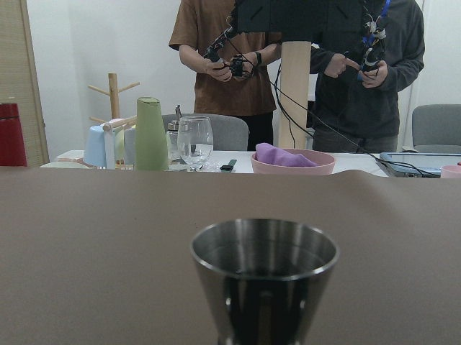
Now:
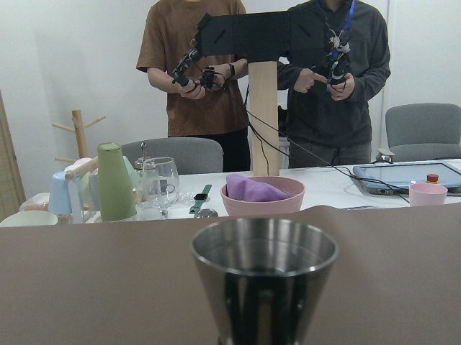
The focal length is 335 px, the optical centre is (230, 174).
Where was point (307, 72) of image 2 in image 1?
[339, 57]
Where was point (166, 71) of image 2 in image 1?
[197, 50]
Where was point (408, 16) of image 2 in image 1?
[443, 15]
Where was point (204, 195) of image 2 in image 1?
[230, 167]
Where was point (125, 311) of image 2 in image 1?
[168, 231]
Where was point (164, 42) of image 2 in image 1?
[198, 21]
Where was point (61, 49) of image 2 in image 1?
[94, 26]
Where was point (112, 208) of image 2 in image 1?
[146, 159]
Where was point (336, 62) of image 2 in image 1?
[370, 49]
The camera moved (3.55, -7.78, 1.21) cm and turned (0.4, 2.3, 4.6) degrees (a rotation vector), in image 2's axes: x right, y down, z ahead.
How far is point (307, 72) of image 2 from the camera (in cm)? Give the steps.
In image 1: (339, 57)
Lens distortion: small
Without the rotation = (339, 57) rotated by (-0.4, -2.3, -4.6) degrees = (315, 53)
Parallax in y = 53 - 72 = -19 px
Pixels from centre = 53 - 174 = -121 px
Depth = (focal length * move down - pixels from centre * move ahead) / parallax = (335 * (-7.78) - (-121) * 1.21) / (-19) = (-2606.3 - (-146.41)) / (-19) = -2459.89 / (-19) = 129.5 cm
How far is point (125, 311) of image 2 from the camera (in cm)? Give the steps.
In image 1: (168, 231)
Lens distortion: small
Without the rotation = (168, 231) rotated by (-0.4, -2.3, -4.6) degrees = (159, 239)
Parallax in y = 239 - 311 = -72 px
Pixels from centre = 239 - 174 = 65 px
Depth = (focal length * move down - pixels from centre * move ahead) / parallax = (335 * (-7.78) - 65 * 1.21) / (-72) = (-2606.3 - 78.65) / (-72) = -2684.95 / (-72) = 37.3 cm
